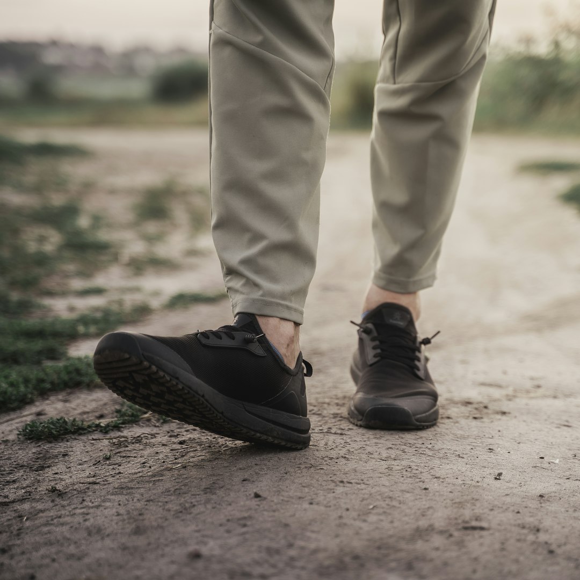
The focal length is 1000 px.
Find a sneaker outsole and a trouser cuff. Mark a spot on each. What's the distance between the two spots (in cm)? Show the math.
Sneaker outsole: at (187, 401), depth ≈ 119.0 cm
Trouser cuff: at (268, 309), depth ≈ 126.9 cm
Gap across the image ≈ 14.5 cm
Depth gap = 126.9 - 119.0 = 7.9 cm
Straight-line distance = sqrt(gap across the image^2 + depth gap^2) = sqrt(14.5^2 + 7.9^2) = 16.5 cm
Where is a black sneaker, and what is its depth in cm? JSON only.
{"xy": [211, 382], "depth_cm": 122.4}
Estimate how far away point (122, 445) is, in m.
1.353
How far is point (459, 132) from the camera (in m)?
1.515
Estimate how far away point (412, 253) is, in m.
1.533
